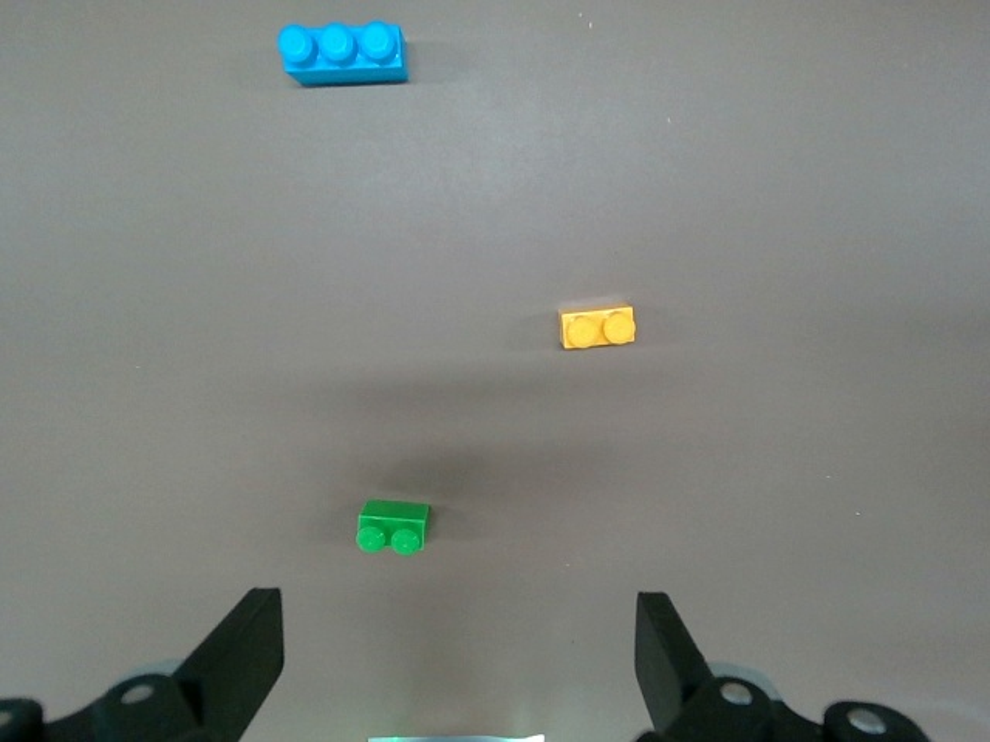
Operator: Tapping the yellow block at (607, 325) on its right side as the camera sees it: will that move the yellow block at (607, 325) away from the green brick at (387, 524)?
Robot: no
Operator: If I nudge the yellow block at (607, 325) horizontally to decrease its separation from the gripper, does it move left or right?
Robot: left
